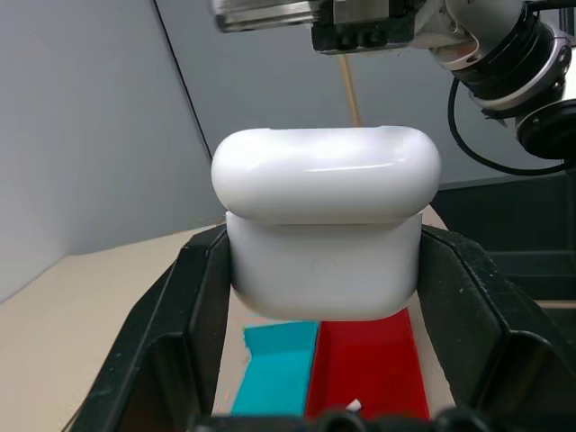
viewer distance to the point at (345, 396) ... 0.25m
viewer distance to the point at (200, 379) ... 0.06m
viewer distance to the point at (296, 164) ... 0.07m
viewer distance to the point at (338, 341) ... 0.30m
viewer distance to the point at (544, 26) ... 0.24m
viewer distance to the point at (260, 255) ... 0.09m
